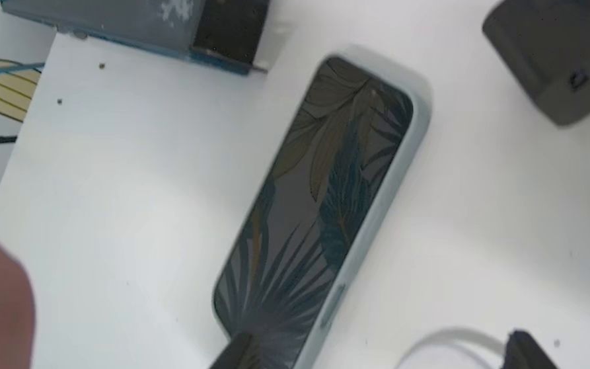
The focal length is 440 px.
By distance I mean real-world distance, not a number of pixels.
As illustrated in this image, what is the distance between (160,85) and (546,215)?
0.306 metres

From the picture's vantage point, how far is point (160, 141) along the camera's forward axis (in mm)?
356

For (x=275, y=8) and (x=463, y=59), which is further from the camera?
(x=275, y=8)

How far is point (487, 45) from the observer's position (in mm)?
177

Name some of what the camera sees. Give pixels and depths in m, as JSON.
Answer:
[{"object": "pale blue-grey case", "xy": [372, 232], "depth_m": 0.204}]

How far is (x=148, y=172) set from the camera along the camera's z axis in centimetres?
36.0

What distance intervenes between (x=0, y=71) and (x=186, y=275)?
463 mm

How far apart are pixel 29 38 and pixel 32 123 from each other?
0.137 metres

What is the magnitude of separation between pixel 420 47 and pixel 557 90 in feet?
0.315

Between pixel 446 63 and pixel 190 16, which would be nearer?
pixel 446 63

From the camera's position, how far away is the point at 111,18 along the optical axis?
1.145 feet

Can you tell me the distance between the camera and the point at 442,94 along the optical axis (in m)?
0.191

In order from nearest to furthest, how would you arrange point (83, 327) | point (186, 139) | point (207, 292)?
1. point (207, 292)
2. point (186, 139)
3. point (83, 327)

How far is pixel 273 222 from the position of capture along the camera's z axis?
242 millimetres

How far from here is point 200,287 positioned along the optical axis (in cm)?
29.4

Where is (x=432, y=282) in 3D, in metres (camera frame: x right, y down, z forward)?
(0.057, 0.037, 0.185)

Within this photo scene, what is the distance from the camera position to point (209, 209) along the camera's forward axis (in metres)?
0.301

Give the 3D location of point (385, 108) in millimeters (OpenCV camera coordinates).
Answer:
(42, -33, 200)
